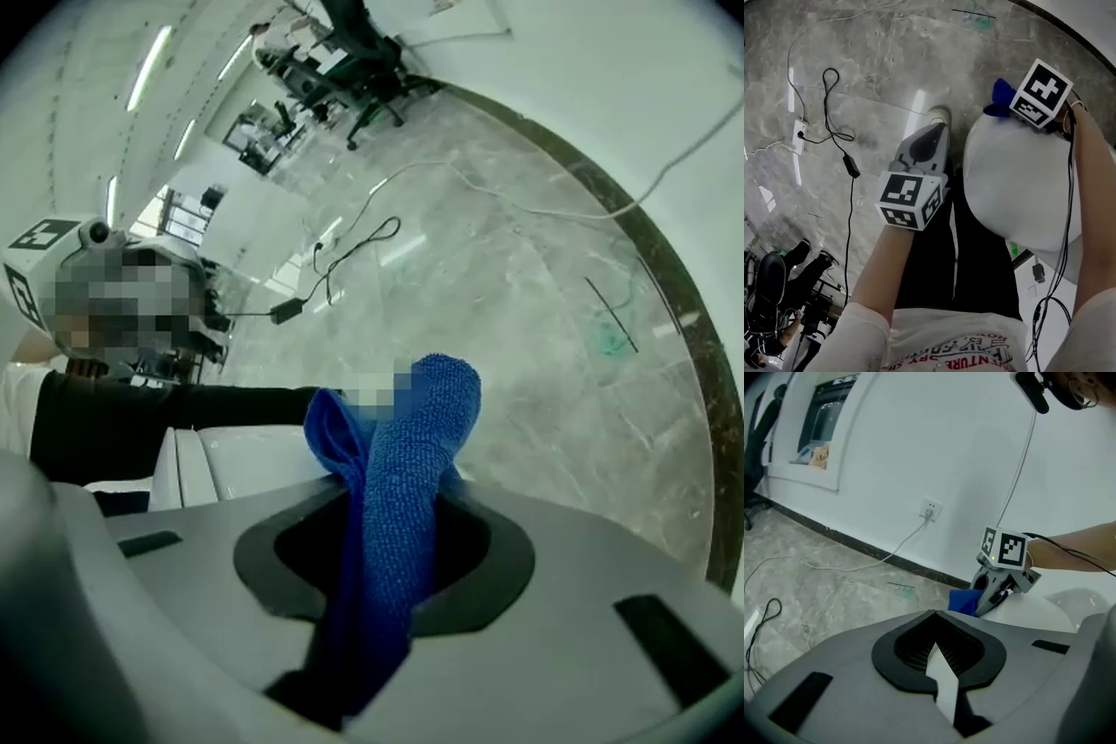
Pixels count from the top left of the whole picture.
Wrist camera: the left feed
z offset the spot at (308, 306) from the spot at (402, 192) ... 23.2 cm
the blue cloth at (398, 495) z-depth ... 7.5 cm
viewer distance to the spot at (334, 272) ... 80.1 cm
